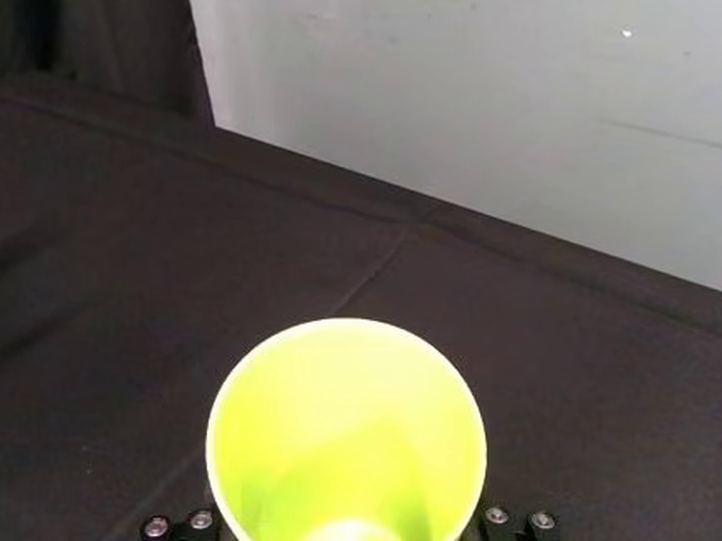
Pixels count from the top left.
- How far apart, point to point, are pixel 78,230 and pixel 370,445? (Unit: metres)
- I'd say 0.398 metres.
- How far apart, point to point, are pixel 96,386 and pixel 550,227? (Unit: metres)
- I'd say 0.571 metres.
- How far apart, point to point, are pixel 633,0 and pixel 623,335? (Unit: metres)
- I'd say 0.359 metres.
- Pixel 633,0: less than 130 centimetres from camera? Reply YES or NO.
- YES
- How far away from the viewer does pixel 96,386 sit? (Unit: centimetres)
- About 37.5 centimetres.
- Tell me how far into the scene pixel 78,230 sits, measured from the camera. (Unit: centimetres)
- About 49.8 centimetres.
